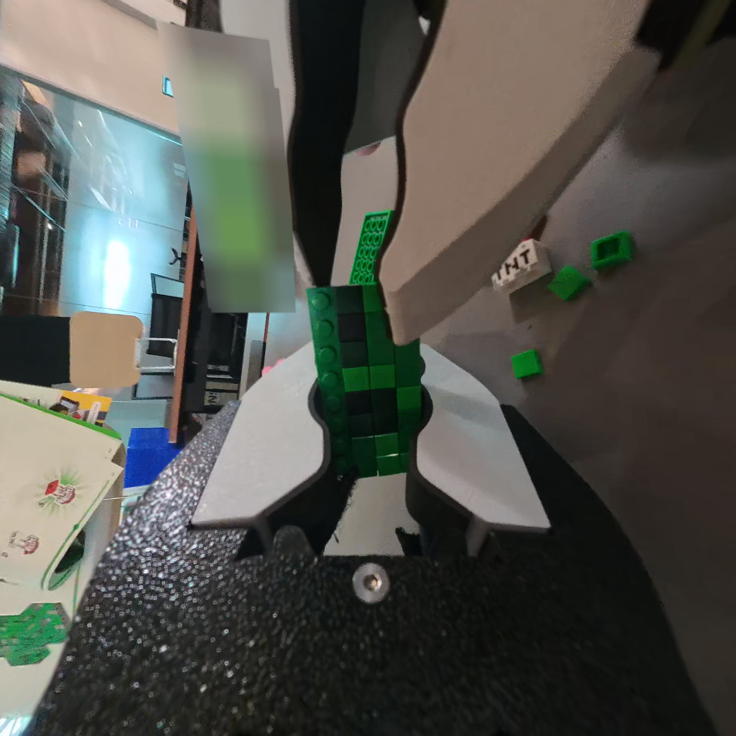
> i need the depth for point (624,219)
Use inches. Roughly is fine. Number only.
3
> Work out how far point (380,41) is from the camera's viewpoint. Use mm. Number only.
71
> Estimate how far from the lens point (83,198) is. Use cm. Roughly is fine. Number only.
290
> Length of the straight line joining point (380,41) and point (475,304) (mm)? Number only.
83
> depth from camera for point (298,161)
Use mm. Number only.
65
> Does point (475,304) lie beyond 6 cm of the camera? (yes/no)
Yes
